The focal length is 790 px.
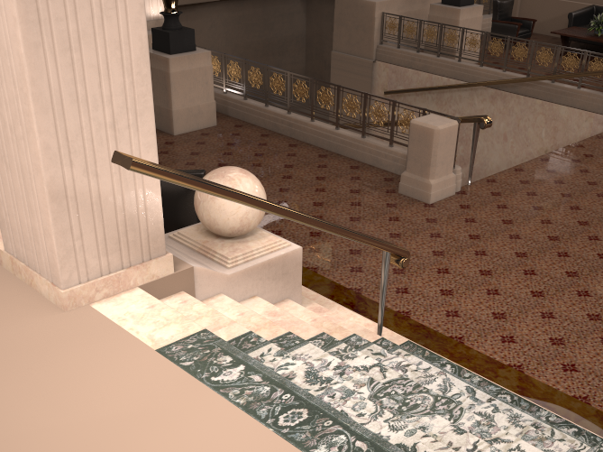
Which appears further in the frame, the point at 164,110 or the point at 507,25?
the point at 507,25

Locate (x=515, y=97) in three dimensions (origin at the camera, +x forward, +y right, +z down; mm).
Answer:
(12965, 3363, -1977)

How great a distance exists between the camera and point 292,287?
5.73 meters

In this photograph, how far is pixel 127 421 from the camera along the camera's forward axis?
353 centimetres

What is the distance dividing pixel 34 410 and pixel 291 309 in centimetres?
231

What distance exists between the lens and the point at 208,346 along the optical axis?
413 cm

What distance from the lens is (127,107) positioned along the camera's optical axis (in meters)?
4.41

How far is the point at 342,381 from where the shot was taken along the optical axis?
14.2ft

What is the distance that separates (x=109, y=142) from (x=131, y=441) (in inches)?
67.4

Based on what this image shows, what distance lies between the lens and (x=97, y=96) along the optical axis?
4.26 meters

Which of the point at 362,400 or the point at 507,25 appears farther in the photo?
the point at 507,25

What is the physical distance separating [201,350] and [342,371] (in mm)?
835

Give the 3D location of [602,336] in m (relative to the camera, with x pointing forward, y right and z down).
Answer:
(6.18, 2.37, 0.86)

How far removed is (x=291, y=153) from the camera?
10.1m

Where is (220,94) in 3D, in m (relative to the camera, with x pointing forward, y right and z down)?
(11.60, -1.13, -1.81)

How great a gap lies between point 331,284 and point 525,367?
1888 mm

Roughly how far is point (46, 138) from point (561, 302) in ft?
14.6

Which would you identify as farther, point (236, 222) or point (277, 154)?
point (277, 154)

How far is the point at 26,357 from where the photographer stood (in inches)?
158

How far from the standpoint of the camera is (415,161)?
8.70 m

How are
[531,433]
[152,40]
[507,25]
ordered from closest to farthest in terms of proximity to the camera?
[531,433], [152,40], [507,25]

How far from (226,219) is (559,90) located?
27.8ft

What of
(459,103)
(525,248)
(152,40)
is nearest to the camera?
(525,248)
